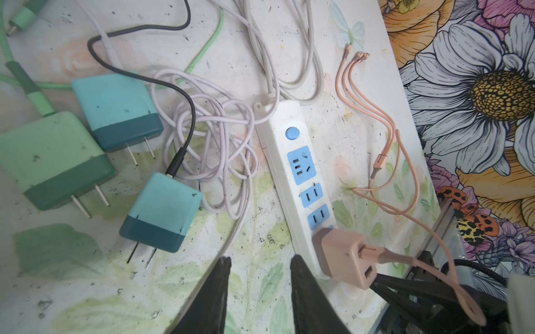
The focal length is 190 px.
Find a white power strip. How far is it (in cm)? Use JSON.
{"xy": [295, 161], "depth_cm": 20.4}
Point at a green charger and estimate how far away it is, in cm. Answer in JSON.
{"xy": [52, 159], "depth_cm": 11.0}
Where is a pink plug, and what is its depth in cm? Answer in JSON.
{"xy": [343, 254], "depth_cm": 16.7}
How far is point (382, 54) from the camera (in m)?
0.414
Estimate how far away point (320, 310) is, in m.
0.063
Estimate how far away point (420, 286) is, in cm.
16.6
